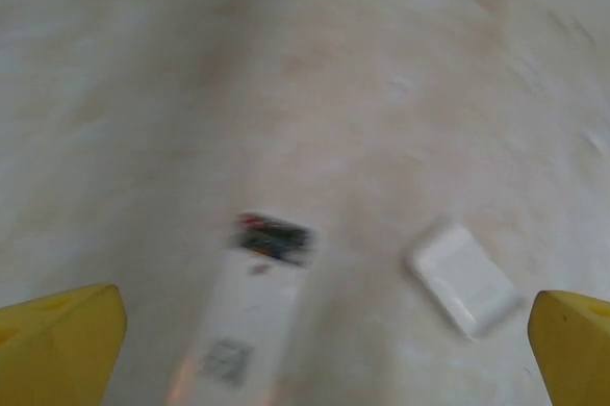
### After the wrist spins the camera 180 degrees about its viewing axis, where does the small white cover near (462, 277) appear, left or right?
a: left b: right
a: left

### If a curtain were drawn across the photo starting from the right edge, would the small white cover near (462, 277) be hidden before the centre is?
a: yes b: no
a: yes

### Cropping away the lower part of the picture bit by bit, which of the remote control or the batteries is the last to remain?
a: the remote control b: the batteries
b: the batteries

